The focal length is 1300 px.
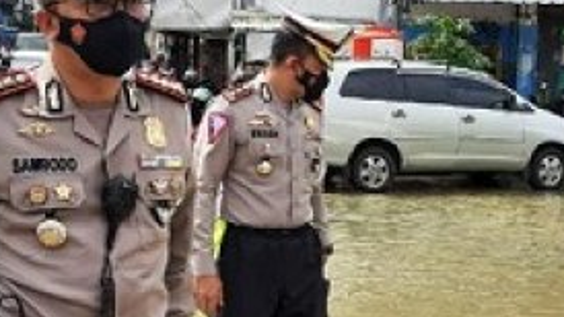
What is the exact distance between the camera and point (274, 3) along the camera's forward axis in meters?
27.2

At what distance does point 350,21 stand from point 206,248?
23304 mm

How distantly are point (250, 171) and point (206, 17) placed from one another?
22876mm

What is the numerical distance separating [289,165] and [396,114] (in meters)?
12.8

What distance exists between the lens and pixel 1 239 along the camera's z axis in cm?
275

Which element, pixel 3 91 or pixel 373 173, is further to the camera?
pixel 373 173

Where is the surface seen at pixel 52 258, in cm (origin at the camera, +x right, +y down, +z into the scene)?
(-48, 21, 273)

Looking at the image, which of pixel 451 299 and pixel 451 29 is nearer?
pixel 451 299

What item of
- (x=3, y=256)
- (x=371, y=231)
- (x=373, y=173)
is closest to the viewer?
(x=3, y=256)

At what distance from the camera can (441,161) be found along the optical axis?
17879mm

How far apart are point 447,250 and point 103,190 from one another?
31.7 ft

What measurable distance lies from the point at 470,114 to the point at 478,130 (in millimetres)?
265

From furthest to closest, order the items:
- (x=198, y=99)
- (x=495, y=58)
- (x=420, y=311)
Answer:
(x=495, y=58), (x=198, y=99), (x=420, y=311)

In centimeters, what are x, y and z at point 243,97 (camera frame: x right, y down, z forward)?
(-15, -23, 498)

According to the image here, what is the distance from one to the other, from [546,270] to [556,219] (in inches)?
172

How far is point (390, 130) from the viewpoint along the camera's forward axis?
17.5 m

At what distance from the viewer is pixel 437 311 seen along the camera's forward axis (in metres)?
8.96

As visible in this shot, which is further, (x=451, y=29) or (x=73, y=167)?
(x=451, y=29)

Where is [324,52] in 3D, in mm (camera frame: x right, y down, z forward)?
(159, -400, 4916)

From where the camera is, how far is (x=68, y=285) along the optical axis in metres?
2.74

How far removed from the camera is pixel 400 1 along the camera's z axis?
21.9 m

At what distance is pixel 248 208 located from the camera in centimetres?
483

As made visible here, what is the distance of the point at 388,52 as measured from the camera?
1896cm
